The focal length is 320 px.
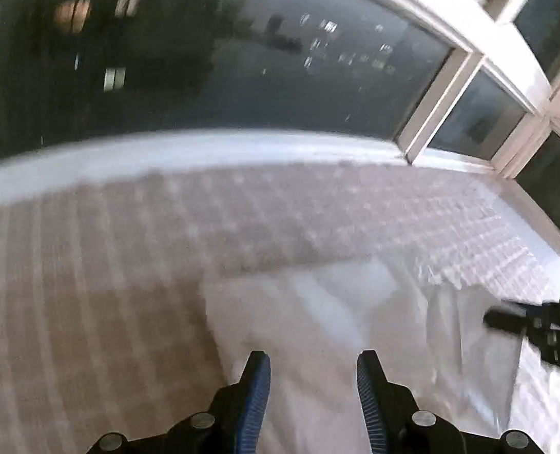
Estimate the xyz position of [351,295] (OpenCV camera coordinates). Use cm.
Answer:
(7.5, 7.2, 32.2)

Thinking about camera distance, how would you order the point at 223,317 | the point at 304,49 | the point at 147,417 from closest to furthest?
1. the point at 147,417
2. the point at 223,317
3. the point at 304,49

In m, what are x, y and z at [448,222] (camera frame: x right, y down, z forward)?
(0.317, -0.017, 0.538)

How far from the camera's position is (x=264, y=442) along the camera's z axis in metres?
0.184

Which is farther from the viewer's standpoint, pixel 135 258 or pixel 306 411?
pixel 135 258

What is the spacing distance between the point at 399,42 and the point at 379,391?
56.6cm

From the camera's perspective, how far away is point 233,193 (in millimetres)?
386

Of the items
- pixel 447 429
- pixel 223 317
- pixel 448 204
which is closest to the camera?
pixel 447 429

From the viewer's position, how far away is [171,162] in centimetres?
39.0

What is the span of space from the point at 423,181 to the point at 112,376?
656 millimetres

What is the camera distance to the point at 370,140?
0.621 m

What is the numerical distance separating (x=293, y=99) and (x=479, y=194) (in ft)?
1.943

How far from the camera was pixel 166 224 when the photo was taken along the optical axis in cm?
31.6

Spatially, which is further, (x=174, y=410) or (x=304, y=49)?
(x=304, y=49)

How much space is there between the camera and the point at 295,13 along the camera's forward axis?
364 millimetres

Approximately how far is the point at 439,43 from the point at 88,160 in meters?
0.620

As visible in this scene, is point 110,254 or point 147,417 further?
point 110,254

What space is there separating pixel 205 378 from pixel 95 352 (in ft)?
0.301

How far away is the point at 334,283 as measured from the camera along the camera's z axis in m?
0.326

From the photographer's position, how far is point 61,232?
0.264m

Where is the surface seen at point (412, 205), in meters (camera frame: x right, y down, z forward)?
(0.233, -0.044, 0.526)

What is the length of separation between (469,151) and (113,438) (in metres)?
1.073

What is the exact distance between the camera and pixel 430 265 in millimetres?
415
